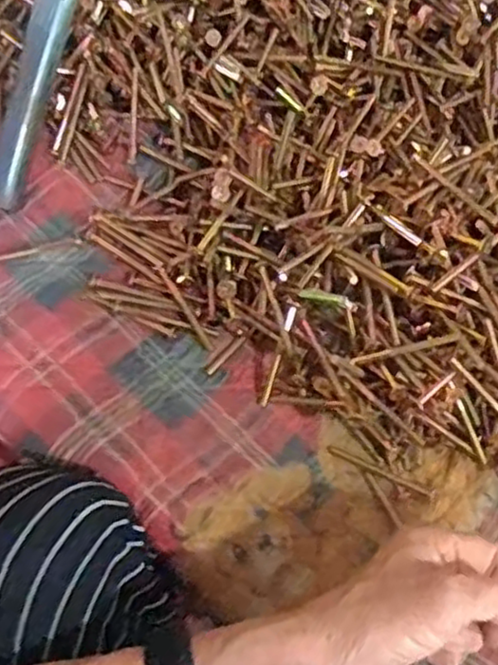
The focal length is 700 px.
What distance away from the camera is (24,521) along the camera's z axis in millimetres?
359

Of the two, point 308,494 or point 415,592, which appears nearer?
point 415,592

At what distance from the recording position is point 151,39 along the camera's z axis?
576mm

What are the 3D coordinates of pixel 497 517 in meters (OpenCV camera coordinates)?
(0.153, 0.114, 0.409)

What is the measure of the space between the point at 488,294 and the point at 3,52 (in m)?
0.421

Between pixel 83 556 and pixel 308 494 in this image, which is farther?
pixel 308 494

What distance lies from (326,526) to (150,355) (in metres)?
0.163

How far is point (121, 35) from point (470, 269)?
0.329 m

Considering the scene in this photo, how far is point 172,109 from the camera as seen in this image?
55.4 centimetres

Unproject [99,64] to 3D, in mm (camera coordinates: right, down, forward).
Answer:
(-110, -201, 563)

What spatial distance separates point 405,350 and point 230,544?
156 mm

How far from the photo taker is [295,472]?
42.9cm

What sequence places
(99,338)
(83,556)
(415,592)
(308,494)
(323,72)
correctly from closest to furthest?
(415,592) < (83,556) < (308,494) < (99,338) < (323,72)

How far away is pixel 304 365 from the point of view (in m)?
0.452

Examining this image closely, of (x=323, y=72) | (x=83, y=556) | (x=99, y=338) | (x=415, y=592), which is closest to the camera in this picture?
(x=415, y=592)

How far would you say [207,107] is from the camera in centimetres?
56.8

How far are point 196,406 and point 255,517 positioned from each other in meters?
0.084

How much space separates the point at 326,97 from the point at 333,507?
314 millimetres

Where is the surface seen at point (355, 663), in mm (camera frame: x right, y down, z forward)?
(48, 148, 302)

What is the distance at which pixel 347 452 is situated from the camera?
0.439 metres

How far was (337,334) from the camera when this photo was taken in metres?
0.457

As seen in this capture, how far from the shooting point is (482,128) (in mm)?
560

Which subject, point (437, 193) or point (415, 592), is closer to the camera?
point (415, 592)
